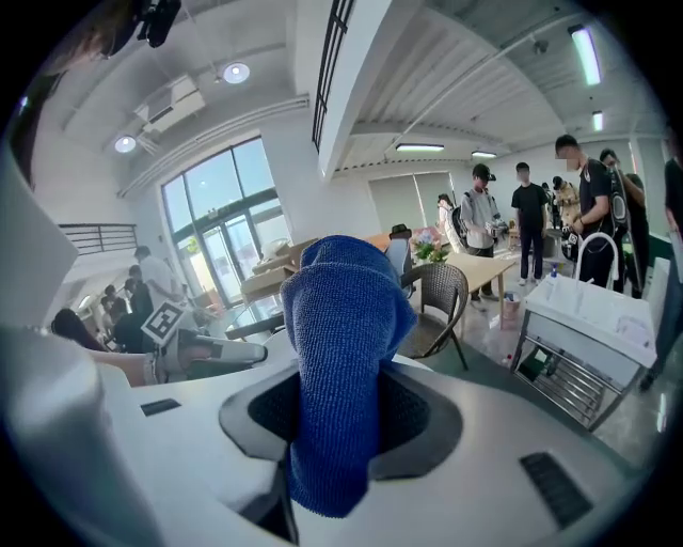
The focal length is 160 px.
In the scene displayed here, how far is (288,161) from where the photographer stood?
350.3cm

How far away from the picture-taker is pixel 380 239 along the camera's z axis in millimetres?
4285

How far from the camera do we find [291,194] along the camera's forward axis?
3.740 meters

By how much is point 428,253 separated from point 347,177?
3704 mm

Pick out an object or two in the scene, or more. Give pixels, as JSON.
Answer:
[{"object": "cloth", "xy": [339, 352]}]

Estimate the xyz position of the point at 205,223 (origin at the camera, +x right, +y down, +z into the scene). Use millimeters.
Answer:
(-3791, -1526, 3561)

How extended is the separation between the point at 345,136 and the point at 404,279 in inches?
87.88

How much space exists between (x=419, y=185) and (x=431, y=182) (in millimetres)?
531

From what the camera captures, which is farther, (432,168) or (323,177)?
(432,168)

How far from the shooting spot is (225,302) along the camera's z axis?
410.1cm

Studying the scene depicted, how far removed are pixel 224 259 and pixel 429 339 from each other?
4938 mm

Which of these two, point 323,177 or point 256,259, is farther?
point 256,259

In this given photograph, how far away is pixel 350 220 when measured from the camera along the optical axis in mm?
4180

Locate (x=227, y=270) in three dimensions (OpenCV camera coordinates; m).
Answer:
(-3.195, -0.219, 3.968)

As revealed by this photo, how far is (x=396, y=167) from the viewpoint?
13.483ft

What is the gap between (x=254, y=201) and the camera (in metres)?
3.752

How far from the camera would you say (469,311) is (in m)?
1.722
